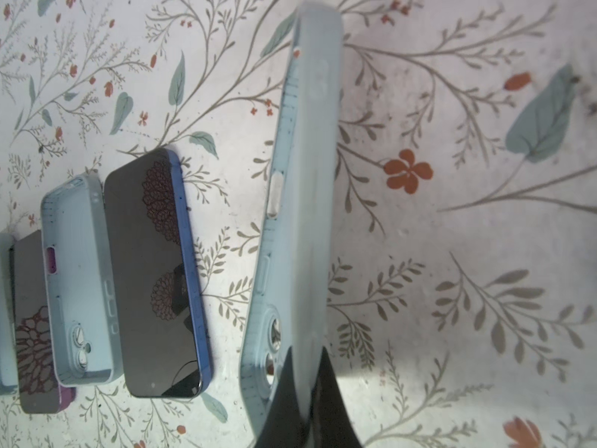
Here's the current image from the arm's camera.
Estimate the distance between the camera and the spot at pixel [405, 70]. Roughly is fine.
11 cm

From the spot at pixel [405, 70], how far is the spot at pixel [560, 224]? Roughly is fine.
8 cm

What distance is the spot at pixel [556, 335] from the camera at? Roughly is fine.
9 cm

